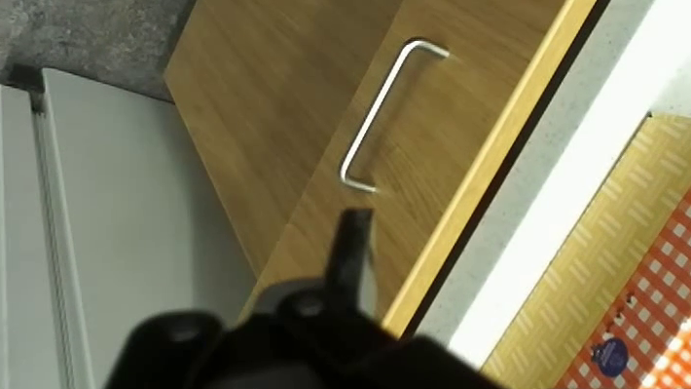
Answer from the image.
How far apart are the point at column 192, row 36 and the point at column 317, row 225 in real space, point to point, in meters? 0.594 meters
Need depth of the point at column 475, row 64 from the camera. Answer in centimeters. 42.3 centimeters
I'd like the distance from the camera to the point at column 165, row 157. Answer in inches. 40.7 inches
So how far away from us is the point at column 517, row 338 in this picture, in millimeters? 415 millimeters
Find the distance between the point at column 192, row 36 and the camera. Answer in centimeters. 102.8 centimeters
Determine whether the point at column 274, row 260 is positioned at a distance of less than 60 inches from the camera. Yes
